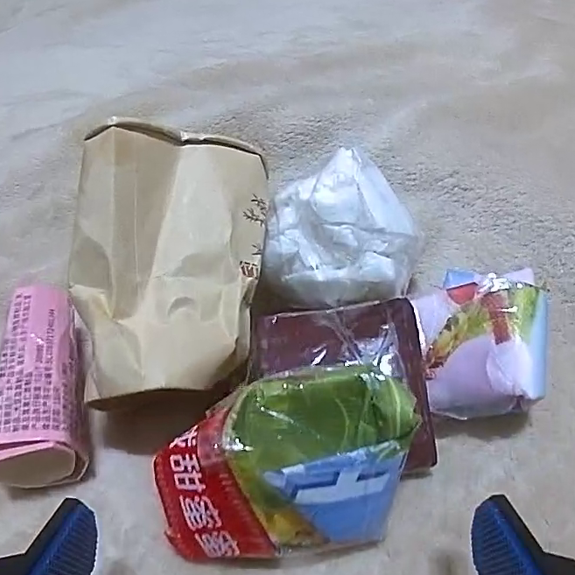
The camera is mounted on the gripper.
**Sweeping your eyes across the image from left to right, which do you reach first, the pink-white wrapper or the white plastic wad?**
The white plastic wad

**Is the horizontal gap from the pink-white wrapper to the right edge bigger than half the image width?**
No

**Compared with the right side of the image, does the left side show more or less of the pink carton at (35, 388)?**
More

